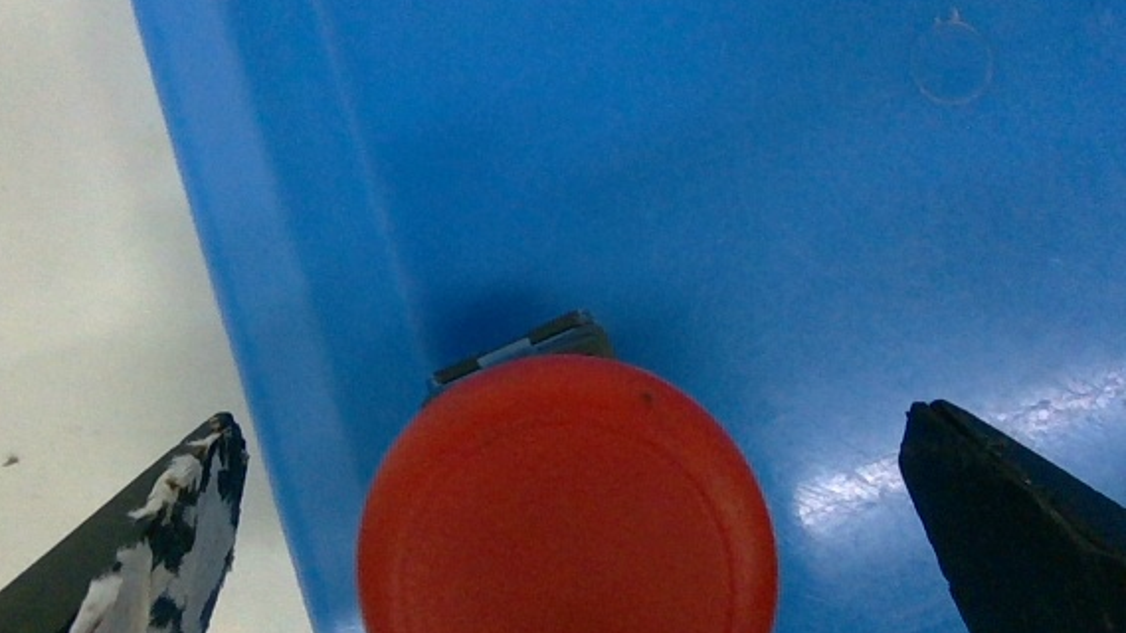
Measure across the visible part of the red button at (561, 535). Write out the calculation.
Real size ≈ 4.0 cm
Edges: (361, 535), (772, 535)
Apparent size = 772 - 361 = 411 px
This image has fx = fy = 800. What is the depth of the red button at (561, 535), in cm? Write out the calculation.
Distance = focal length · real size / apparent size = 800 · 4.0 / 411 = 7.8 cm
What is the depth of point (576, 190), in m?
0.15
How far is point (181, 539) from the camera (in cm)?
8.1
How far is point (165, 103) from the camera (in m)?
0.13
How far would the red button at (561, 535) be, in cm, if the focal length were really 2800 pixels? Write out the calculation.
Distance = focal length · real size / apparent size = 2800 · 4.0 / 411 = 27.3 cm
